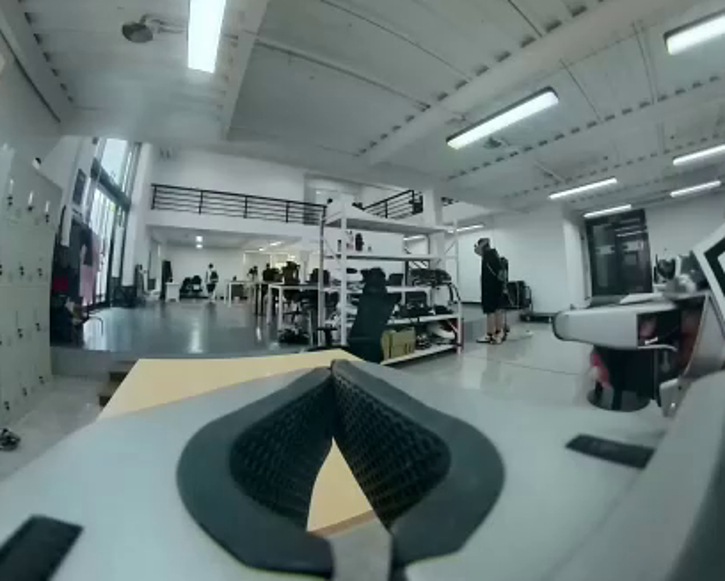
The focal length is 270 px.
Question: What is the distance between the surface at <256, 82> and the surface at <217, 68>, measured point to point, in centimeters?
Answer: approx. 35.2 centimeters

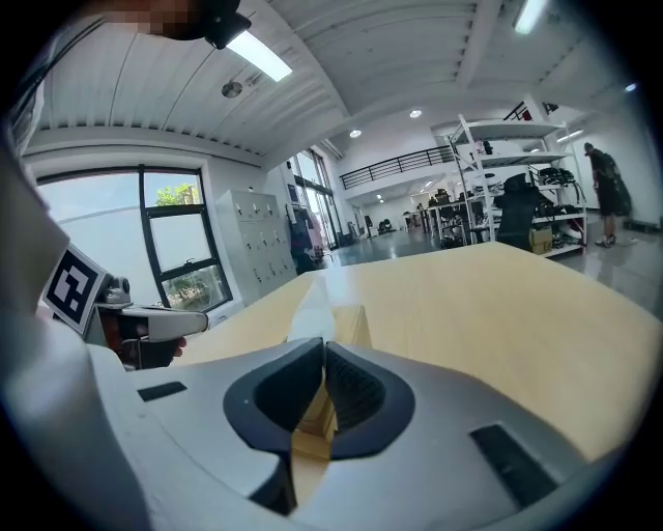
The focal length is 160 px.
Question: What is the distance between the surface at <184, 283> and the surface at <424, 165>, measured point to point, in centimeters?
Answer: approx. 554.0 centimeters

